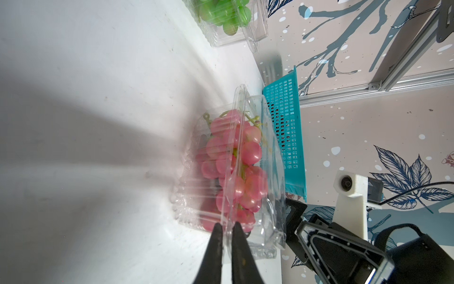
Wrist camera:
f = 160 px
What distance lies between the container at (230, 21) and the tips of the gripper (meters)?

0.192 meters

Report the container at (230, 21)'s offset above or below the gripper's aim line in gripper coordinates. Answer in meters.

0.117 meters up

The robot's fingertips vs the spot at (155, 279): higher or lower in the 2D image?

higher

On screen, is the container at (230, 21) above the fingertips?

yes

